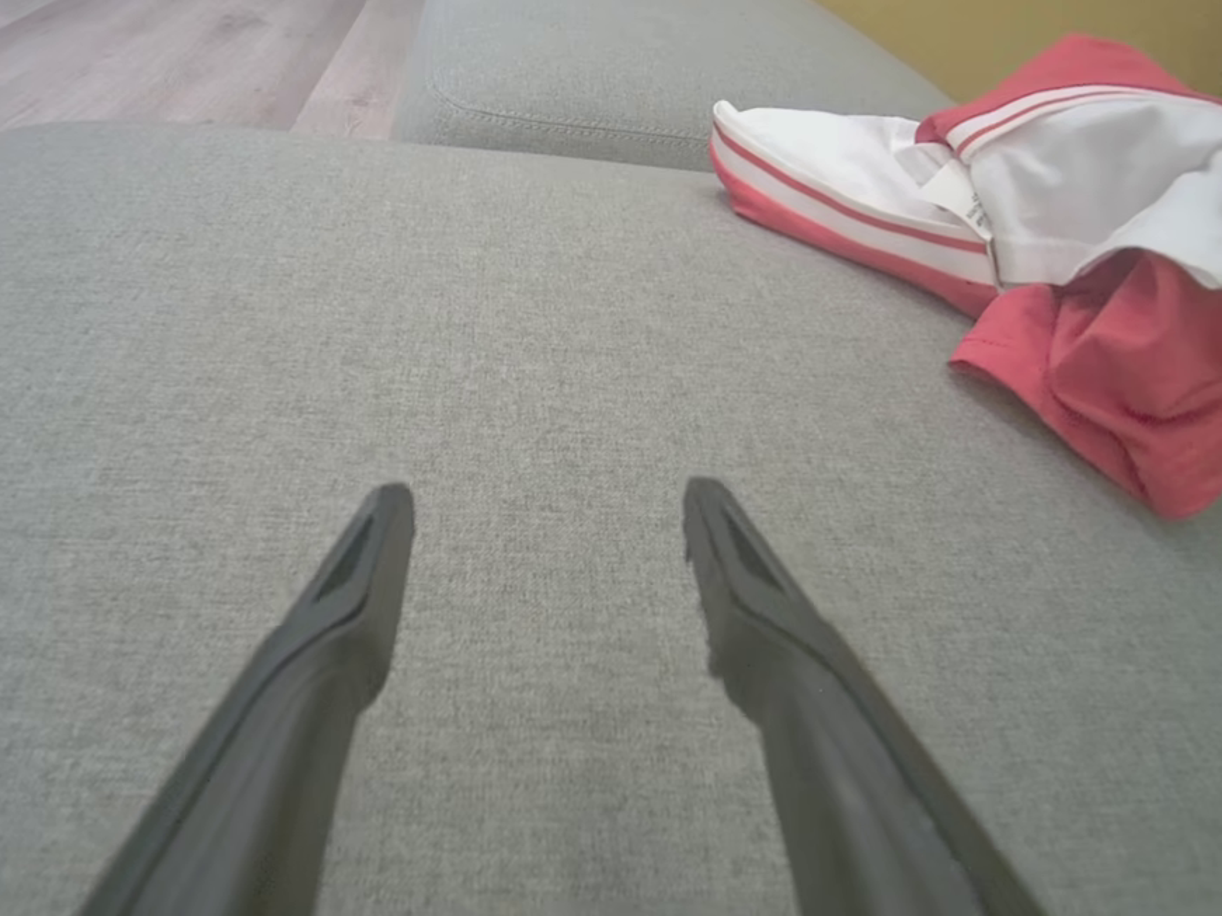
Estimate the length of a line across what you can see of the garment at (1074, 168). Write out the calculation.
Physical size ~ 11.3 cm
Edge pixels: (970, 314), (1150, 62)
Apparent size = sqrt((1150 - 970)**2 + (314 - 62)**2) = 310 px
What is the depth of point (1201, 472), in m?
0.18
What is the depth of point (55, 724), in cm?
13.0
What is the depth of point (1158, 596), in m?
0.18
